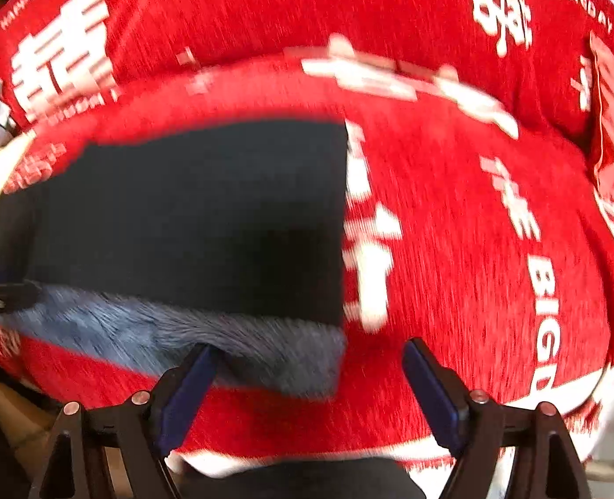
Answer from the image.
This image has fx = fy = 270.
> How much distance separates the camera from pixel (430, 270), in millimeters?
178 mm.
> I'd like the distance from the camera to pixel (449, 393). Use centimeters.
6.9 cm.
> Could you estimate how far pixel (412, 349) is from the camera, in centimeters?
9.9 cm.
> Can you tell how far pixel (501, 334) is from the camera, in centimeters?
16.1 cm.
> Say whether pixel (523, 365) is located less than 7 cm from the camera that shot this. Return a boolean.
False
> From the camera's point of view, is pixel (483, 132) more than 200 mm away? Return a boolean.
True
